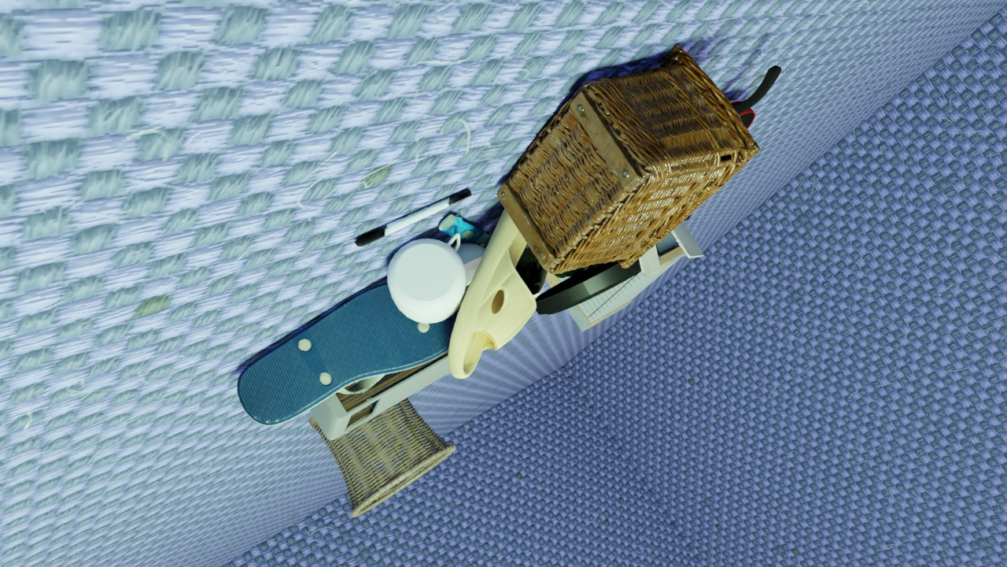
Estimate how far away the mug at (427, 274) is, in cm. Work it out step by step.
Edges: (427, 238), (427, 324)
True span across the view ≈ 10.5 cm
Span in the image = 324 − 238 = 86 px
Focal length ≈ 720 px
Depth = focal length × true span / span in the image = 720 × 10.5 / 86 = 87.9 cm
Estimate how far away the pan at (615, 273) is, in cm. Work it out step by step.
Edges: (536, 301), (694, 239)
True span across the view ≈ 28.4 cm
Span in the image = √((694 − 536)² + (301 − 239)²) = 170 px
Depth = focal length × true span / span in the image = 720 × 28.4 / 170 = 120.3 cm
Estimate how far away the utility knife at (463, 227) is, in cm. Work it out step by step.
Edges: (441, 219), (486, 245)
True span across the view ≈ 6.7 cm
Span in the image = √((486 − 441)² + (245 − 219)²) = 52 px
Depth = focal length × true span / span in the image = 720 × 6.7 / 52 = 92.8 cm
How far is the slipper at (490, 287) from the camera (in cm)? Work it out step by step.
Edges: (520, 232), (456, 378)
True span across the view ≈ 20.3 cm
Span in the image = √((520 − 456)² + (378 − 232)²) = 159 px
Depth = focal length × true span / span in the image = 720 × 20.3 / 159 = 91.9 cm
